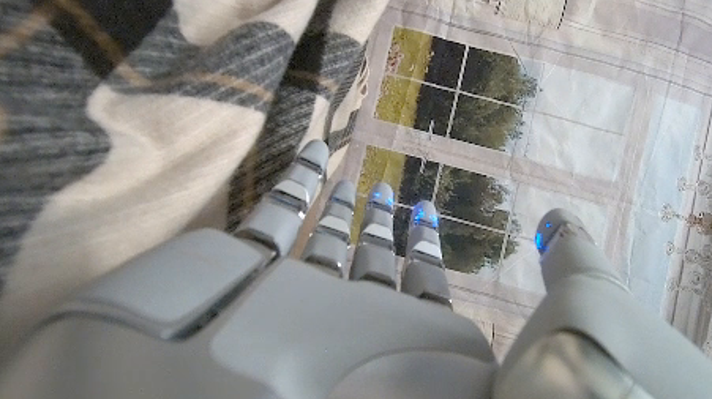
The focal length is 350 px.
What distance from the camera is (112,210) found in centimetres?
11.9

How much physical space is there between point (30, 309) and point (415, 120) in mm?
528

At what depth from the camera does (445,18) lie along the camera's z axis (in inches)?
22.39

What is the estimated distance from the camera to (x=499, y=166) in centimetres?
54.8

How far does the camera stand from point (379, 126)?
0.580 metres

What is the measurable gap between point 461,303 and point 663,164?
402mm

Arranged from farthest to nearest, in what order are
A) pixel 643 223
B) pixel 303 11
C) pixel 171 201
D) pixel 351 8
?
pixel 643 223 → pixel 351 8 → pixel 303 11 → pixel 171 201

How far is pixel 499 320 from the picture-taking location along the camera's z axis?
0.542 m

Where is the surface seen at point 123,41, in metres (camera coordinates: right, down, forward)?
(-0.078, -0.050, 0.135)

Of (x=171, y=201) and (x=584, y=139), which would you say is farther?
(x=584, y=139)

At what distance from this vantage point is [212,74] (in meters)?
0.153

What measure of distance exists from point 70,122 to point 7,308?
0.154 ft

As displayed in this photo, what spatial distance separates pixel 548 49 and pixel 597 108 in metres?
0.121

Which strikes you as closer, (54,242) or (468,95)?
(54,242)

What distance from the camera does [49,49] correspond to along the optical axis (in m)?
0.114

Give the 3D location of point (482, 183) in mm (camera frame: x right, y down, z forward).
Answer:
(210, -24, 551)

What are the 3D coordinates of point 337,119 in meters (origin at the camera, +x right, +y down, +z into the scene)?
(-0.022, -0.104, 0.501)

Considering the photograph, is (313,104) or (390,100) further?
(390,100)

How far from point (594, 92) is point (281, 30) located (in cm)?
56.3

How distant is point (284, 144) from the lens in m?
0.200

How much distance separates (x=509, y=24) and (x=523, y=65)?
6.8 centimetres

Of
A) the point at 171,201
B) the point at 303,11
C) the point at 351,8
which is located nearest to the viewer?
the point at 171,201

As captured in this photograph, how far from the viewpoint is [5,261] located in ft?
0.313
